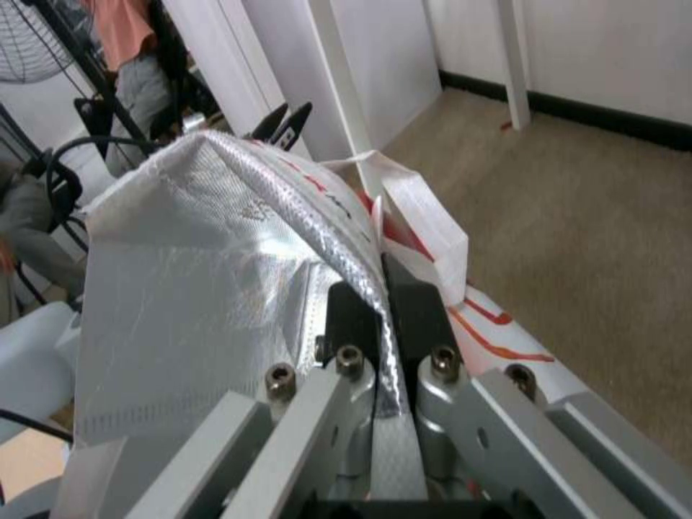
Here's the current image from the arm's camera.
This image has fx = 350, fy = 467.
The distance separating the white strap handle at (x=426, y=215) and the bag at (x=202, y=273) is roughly 12.7 centimeters.
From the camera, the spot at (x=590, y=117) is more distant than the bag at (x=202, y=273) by 76.6 centimeters.
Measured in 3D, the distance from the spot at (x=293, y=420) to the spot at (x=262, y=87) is 122.4 centimeters.
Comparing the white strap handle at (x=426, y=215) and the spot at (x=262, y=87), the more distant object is the spot at (x=262, y=87).
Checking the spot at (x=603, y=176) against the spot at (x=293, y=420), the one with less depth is the spot at (x=293, y=420).
